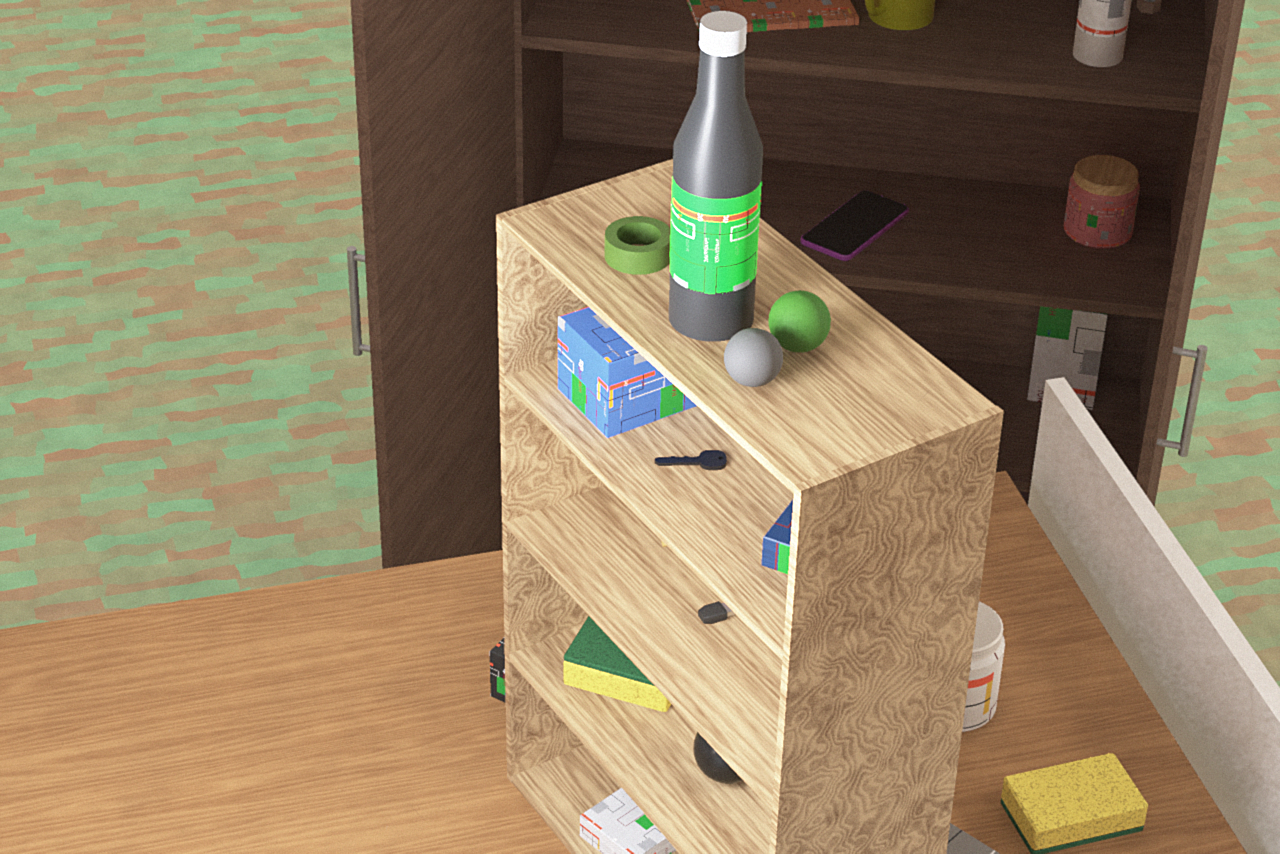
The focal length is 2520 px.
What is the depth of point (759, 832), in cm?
196.1
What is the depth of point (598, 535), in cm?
202.4
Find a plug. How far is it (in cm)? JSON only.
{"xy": [714, 612], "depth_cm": 193.7}
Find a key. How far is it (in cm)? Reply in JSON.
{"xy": [702, 460], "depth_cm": 186.3}
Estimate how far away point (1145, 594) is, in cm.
237.9
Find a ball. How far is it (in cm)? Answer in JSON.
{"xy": [753, 357], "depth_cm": 167.3}
